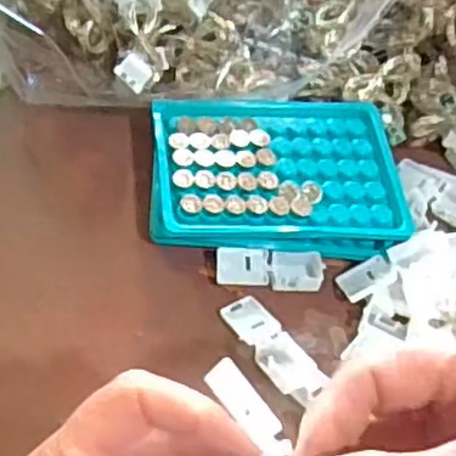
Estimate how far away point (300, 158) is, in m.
0.41
